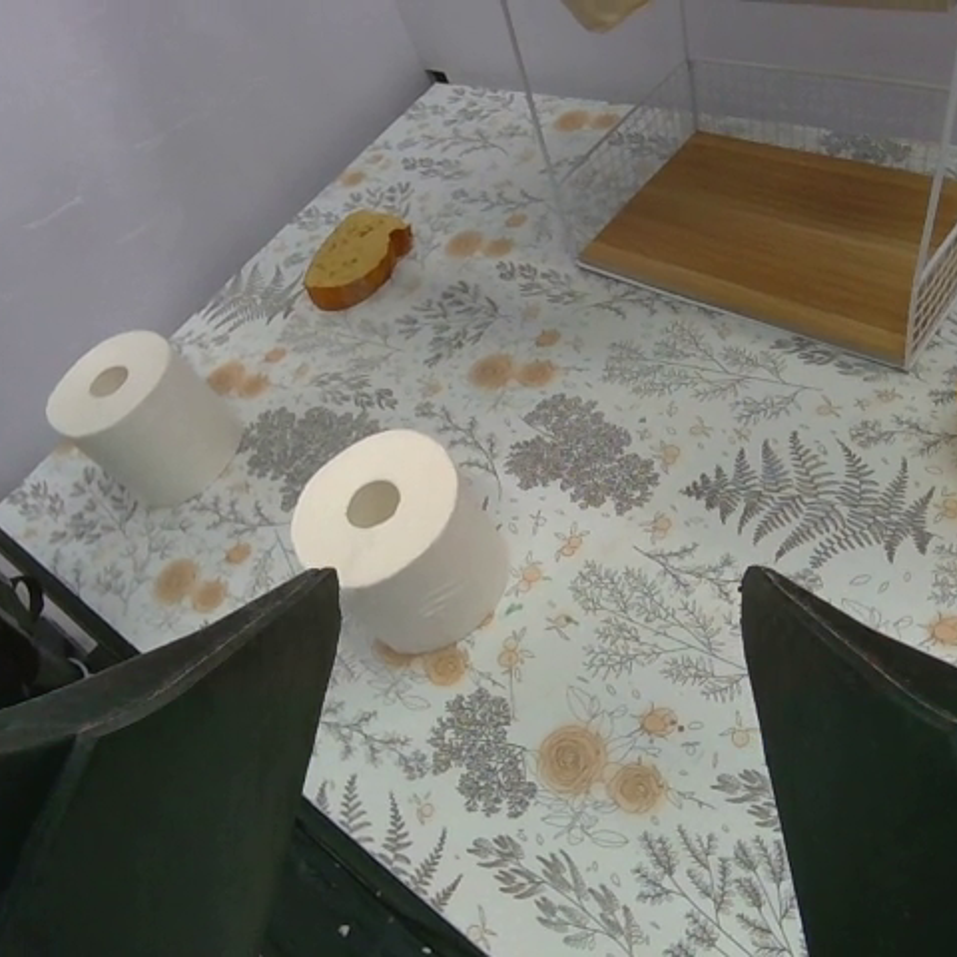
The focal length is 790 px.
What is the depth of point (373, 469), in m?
0.49
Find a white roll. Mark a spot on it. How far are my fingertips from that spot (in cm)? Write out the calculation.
Where the fingertips would meet: at (537, 588), depth: about 14.9 cm
White roll: at (130, 403), depth: about 59.4 cm
Forward = object depth - fingertip depth = 59.4 - 14.9 = 44.5 cm
Right of the fingertips: about -31.5 cm
Down from the fingertips: about -8.3 cm
Straight-line distance = sqrt(forward^2 + right^2 + down^2) = sqrt(44.5^2 + (-31.5)^2 + (-8.3)^2) = 55.1 cm
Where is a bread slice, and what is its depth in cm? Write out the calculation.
Location: (355, 260)
Opposite edges: (317, 305), (394, 216)
Apparent size = sqrt((394 - 317)^2 + (305 - 216)^2) = 118 px
Actual size: about 11.8 cm
Distance = focal length * actual size / apparent size = 790 * 11.8 / 118 = 79.0 cm
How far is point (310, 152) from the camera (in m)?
0.91
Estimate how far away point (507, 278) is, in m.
0.71
